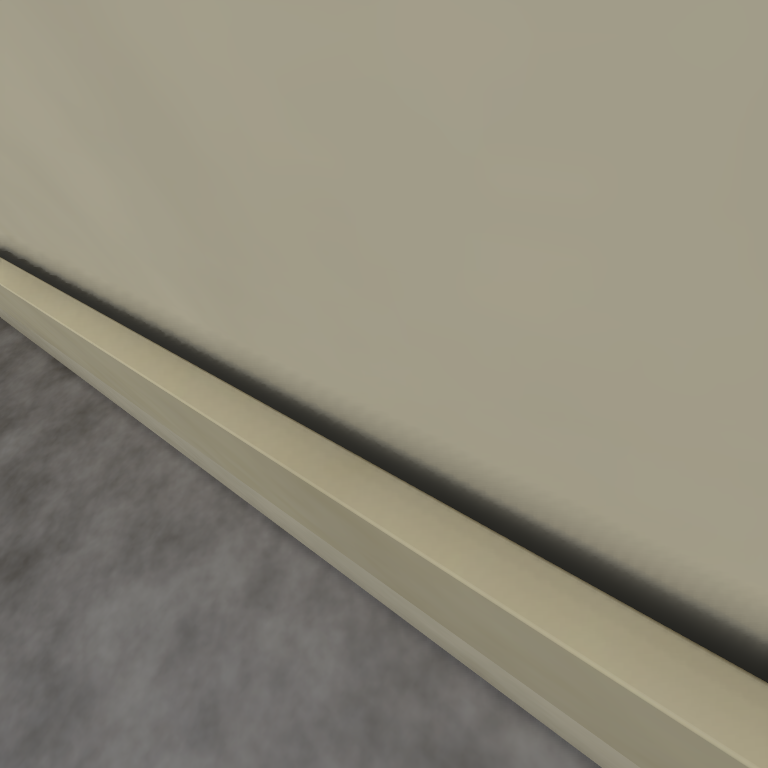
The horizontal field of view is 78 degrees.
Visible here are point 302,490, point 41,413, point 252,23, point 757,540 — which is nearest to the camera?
point 252,23

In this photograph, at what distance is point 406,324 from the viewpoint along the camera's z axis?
17.1 centimetres

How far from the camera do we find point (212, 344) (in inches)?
14.00

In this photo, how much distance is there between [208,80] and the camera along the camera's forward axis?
0.137m

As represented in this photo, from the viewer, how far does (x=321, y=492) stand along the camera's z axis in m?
0.274

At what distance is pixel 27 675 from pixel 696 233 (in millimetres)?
2056

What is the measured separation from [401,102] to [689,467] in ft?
0.410

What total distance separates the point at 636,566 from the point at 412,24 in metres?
0.214

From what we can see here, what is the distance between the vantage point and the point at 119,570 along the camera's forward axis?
163.8 centimetres

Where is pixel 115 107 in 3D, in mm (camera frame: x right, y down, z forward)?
(-103, -106, 181)

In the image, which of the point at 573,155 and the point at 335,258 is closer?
the point at 573,155

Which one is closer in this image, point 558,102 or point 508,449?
point 558,102

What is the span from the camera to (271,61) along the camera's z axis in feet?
0.387

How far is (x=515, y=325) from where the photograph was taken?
0.136 metres

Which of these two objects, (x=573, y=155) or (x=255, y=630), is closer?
(x=573, y=155)

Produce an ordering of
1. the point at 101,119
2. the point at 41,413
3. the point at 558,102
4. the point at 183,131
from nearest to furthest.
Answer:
the point at 558,102 → the point at 183,131 → the point at 101,119 → the point at 41,413

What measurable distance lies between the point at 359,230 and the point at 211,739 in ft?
5.071

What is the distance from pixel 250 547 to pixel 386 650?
1.857 ft

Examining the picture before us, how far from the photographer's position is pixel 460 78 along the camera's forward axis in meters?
0.093

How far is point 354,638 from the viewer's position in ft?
4.317

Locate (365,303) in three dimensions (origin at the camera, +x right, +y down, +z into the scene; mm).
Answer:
(-7, -30, 177)

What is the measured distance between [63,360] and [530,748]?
7.467 ft

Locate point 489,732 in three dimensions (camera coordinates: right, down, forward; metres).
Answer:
(0.249, 0.823, 1.115)
